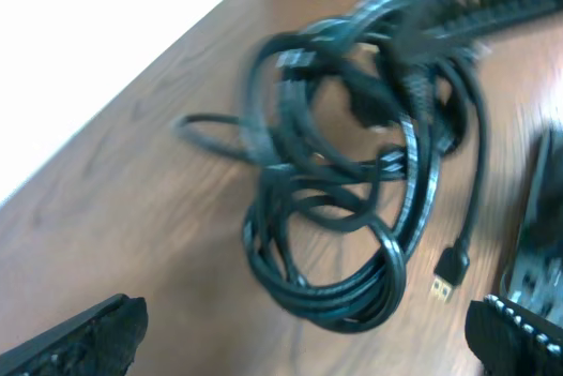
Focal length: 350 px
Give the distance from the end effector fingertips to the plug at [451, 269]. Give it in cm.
12.9cm
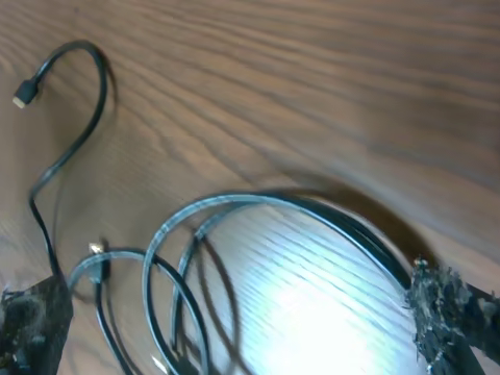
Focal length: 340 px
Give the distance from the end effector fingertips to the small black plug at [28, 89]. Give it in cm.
34.0cm
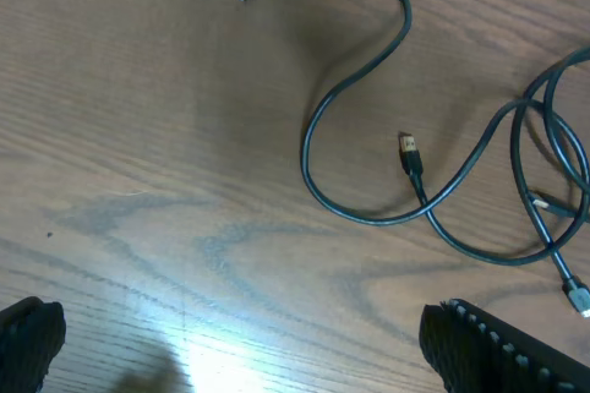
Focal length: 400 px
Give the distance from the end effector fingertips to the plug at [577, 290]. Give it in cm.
34.7cm
